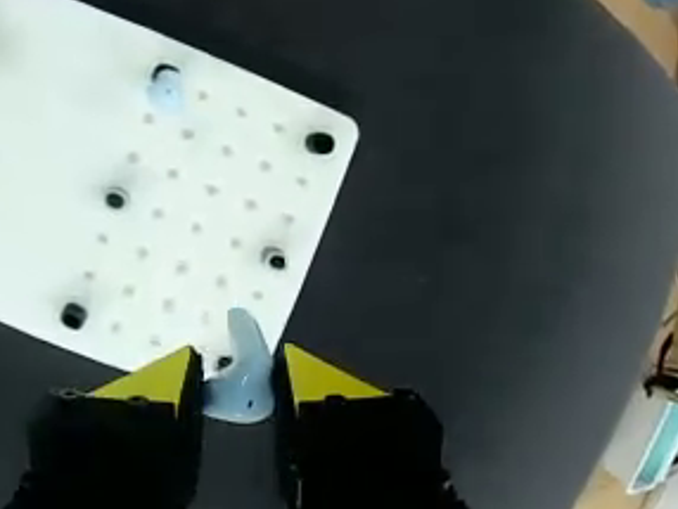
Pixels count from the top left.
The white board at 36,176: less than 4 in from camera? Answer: No
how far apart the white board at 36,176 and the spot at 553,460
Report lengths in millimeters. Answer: 431 mm
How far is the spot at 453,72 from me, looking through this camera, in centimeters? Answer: 27.5 cm
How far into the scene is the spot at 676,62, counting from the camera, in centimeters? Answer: 152.7 cm
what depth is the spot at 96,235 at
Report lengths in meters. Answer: 0.211 m
